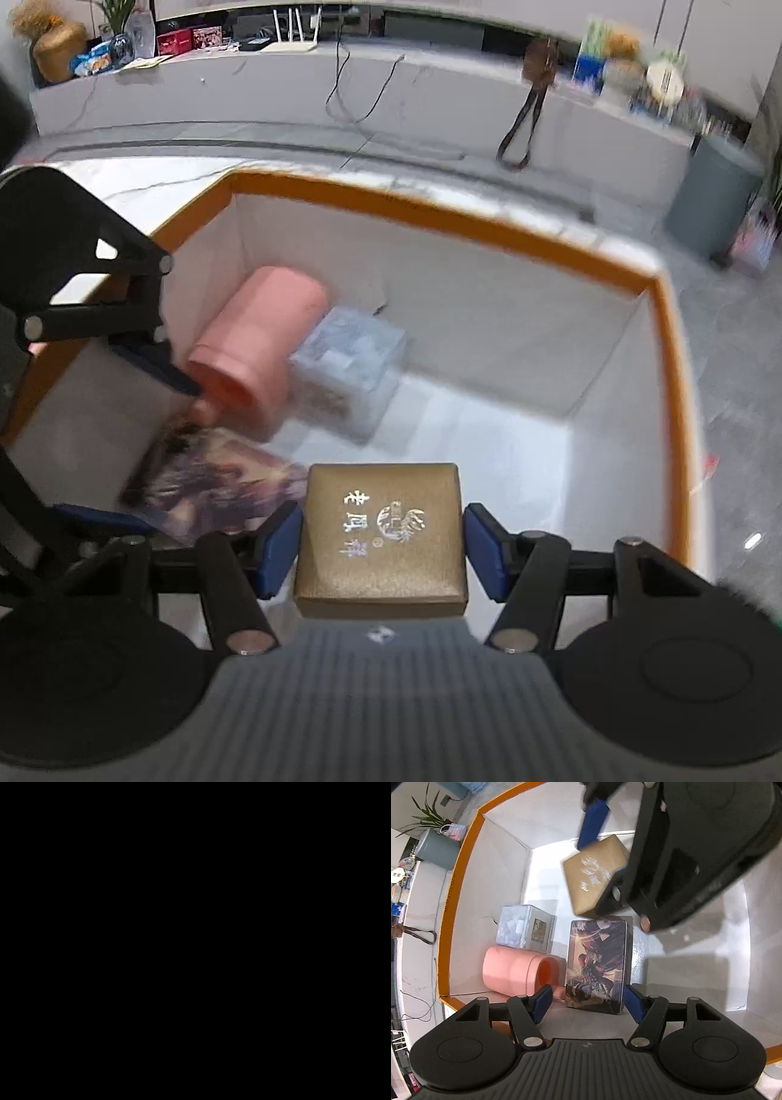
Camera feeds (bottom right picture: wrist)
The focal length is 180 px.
- From where the camera sits, does the orange-rimmed white box at (464, 855) lie nearer than the spot at (501, 1016)?
- no
- Check whether the distance from the camera to the illustrated tin at (596, 963) is below 28 cm.
- yes
- Estimate the camera's range to the spot at (629, 973).
- 15.3 cm
- Tell me the distance from the viewpoint to the spot at (525, 998).
- 10.0 cm
- How far is the spot at (488, 919) from me, looking through this camera?
- 18.1 cm
- Kindly provide the distance between the orange-rimmed white box at (464, 855) and the spot at (621, 819).
- 17.2 cm
- What's the distance from my viewpoint to the spot at (559, 819)?
- 16.7 cm
- Range to the spot at (621, 819)?
- 15.9 cm
